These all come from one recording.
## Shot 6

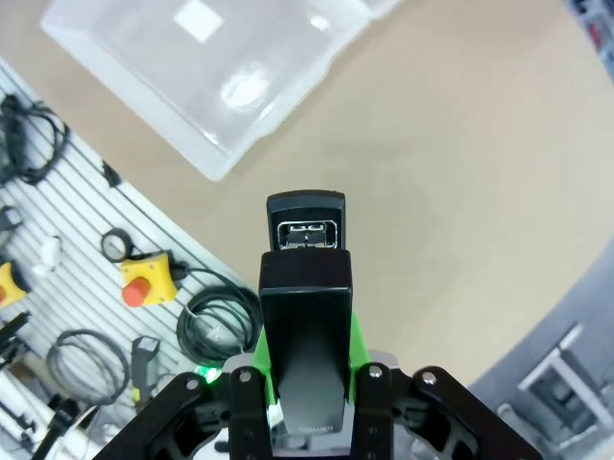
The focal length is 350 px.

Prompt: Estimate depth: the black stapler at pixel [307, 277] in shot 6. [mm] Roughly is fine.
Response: 96

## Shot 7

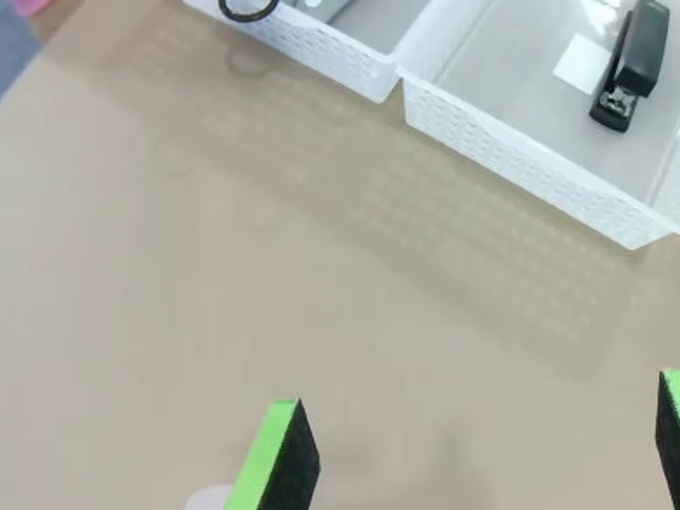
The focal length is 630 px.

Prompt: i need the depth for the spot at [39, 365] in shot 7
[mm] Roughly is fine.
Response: 401

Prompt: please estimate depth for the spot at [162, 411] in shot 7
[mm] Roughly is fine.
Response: 392

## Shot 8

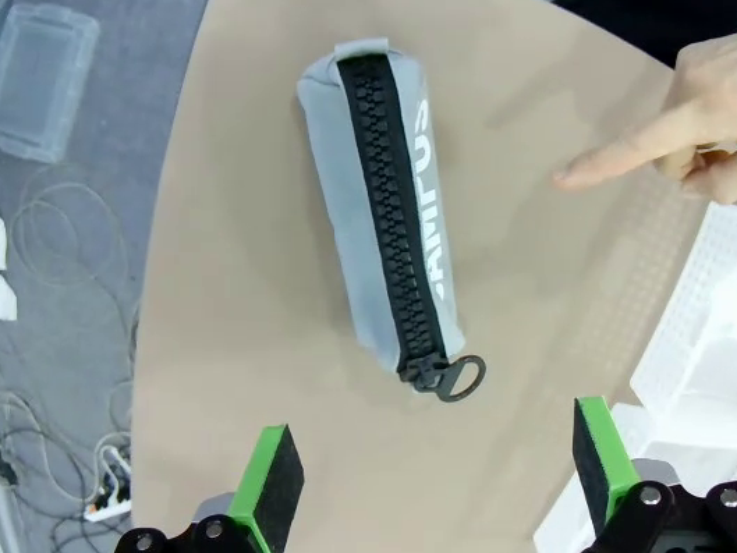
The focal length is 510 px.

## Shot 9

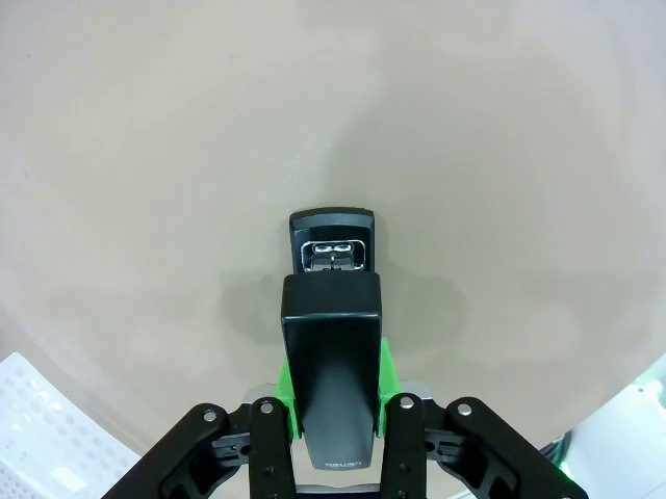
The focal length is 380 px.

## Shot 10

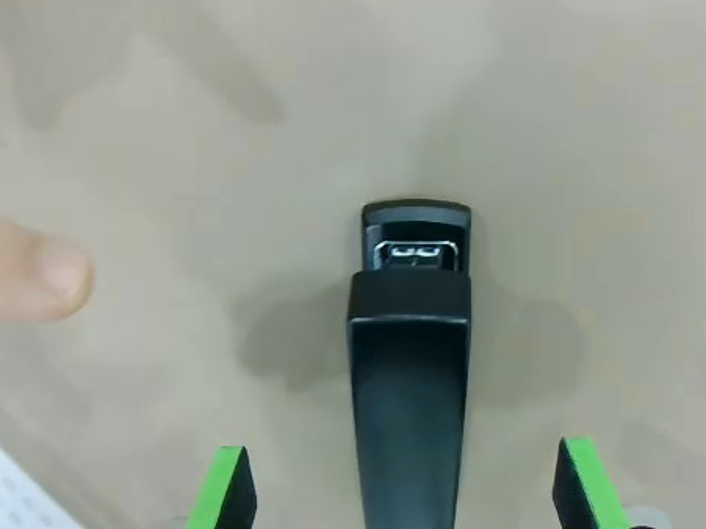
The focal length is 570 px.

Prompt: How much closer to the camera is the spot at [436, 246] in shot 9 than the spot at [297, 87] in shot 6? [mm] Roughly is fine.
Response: 147

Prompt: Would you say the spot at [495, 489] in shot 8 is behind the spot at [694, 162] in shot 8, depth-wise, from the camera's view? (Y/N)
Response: Y.

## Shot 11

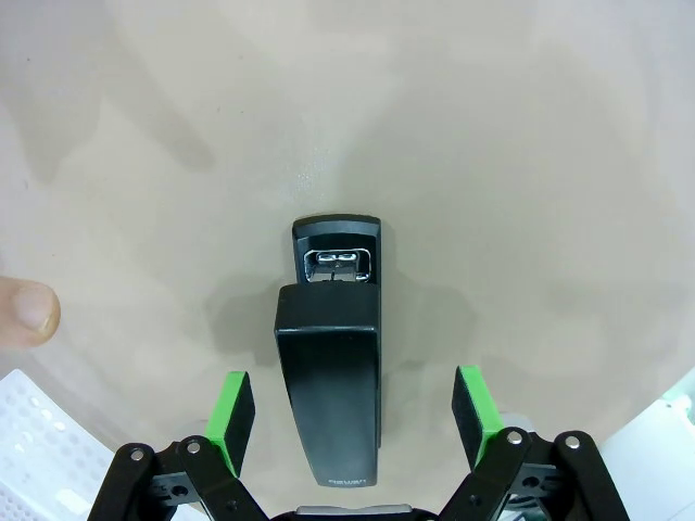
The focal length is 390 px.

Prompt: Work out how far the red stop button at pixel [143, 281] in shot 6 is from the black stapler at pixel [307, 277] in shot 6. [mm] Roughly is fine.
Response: 487

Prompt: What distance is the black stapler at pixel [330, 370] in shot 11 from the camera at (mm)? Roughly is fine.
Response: 109

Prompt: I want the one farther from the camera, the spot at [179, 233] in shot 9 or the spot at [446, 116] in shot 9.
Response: spot at [179, 233] in shot 9

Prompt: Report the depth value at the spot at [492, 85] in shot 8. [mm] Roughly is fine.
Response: 335

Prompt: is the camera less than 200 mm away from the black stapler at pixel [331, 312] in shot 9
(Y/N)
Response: Y.

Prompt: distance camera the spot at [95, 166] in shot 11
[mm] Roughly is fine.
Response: 138

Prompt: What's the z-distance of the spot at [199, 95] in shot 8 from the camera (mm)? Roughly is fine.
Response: 322

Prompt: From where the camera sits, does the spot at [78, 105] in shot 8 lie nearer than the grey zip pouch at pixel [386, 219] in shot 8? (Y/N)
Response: N.

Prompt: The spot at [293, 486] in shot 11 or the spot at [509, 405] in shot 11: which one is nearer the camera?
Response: spot at [509, 405] in shot 11

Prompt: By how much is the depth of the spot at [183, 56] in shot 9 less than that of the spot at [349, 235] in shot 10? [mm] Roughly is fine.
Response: 55

